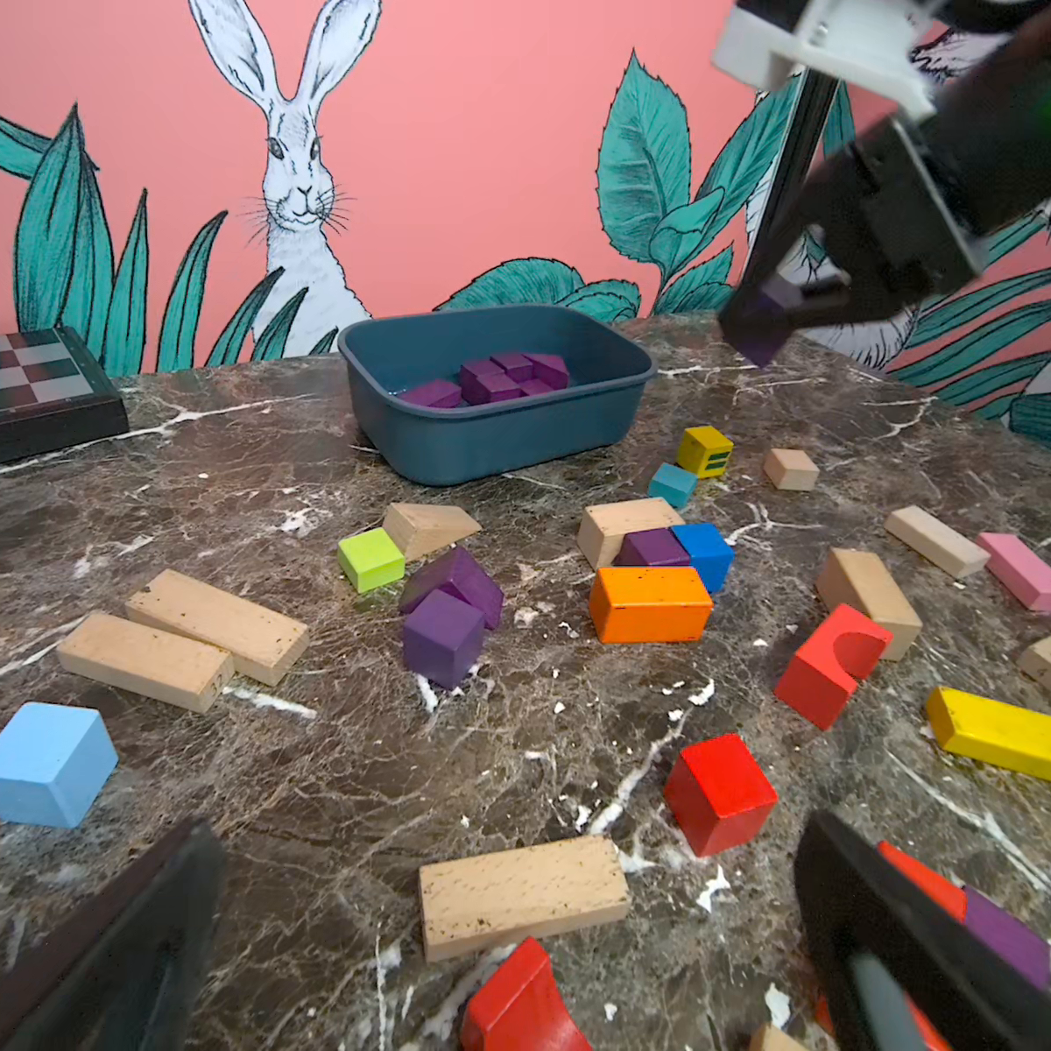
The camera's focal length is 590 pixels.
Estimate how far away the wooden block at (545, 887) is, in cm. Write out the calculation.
True size ≈ 7.3 cm
Edge pixels: (423, 915), (621, 870)
Apparent size = √((621 - 423)² + (915 - 870)²) = 203 px
Distance = focal length · true size / apparent size = 590 · 7.3 / 203 = 21.2 cm
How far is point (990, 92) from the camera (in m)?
0.198
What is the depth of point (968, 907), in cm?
21.3
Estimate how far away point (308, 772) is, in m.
0.251
